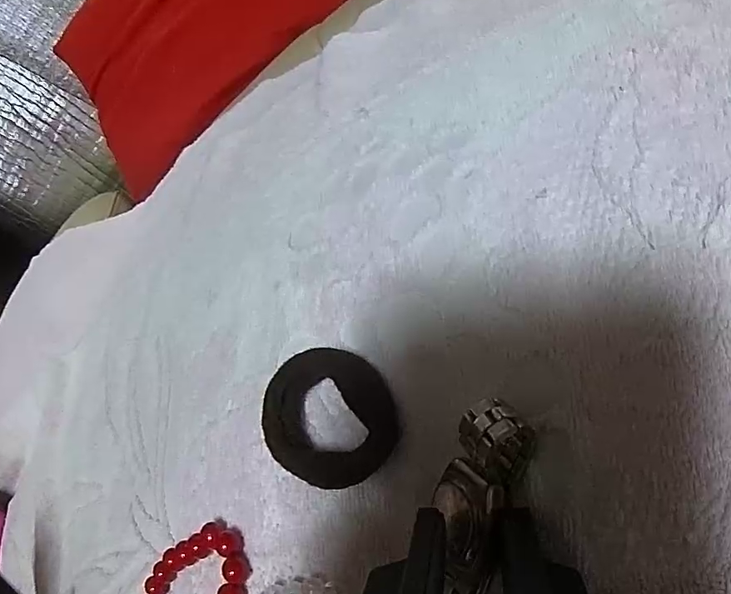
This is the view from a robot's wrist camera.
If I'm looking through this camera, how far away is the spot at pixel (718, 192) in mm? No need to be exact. About 106 millimetres.
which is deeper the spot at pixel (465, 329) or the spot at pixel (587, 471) The spot at pixel (465, 329).
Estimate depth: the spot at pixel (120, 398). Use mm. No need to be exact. About 291 millimetres.
